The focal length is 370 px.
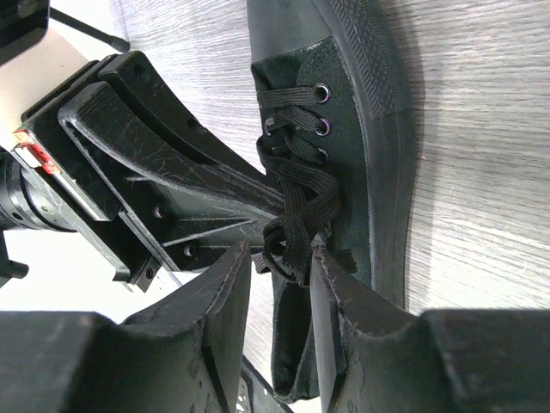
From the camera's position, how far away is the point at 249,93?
0.30m

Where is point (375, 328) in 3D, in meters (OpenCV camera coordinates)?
(0.018, 0.022, 0.066)

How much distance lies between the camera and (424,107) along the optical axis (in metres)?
0.17

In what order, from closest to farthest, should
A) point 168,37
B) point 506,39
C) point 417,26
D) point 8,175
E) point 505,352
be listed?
point 505,352 < point 506,39 < point 417,26 < point 8,175 < point 168,37

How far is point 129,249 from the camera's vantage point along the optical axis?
0.609ft

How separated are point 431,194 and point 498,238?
0.04m

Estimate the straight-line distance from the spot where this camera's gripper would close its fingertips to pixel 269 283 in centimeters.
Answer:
22.3

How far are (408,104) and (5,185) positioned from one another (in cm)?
20.0

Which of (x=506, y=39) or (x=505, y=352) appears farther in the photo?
(x=506, y=39)

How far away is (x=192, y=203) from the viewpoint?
0.18m

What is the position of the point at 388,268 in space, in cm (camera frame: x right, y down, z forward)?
(6.1, 3.3, 19.7)

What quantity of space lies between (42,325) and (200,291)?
5.9 centimetres

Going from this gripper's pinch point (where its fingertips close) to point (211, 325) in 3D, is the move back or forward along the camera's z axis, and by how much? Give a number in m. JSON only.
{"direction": "back", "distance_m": 0.074}

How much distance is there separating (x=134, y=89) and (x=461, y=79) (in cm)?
13.9

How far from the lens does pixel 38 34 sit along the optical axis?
0.15m

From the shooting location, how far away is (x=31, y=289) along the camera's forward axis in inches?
27.16

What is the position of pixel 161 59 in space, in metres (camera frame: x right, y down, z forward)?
(-0.132, -0.171, 0.437)

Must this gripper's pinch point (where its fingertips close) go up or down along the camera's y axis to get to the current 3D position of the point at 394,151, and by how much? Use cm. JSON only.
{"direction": "up", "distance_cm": 4.3}

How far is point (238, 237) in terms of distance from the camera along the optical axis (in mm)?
189

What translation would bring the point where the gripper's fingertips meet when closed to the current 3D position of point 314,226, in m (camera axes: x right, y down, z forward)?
(0.016, -0.008, 0.021)

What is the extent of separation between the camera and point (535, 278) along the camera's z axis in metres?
0.15

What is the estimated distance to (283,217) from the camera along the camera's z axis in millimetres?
163

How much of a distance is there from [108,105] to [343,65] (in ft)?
0.32

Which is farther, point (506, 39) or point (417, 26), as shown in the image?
point (417, 26)

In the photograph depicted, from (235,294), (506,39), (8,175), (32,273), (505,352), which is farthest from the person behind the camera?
(32,273)

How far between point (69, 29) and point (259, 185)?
23.33 inches

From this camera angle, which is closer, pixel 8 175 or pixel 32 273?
pixel 8 175
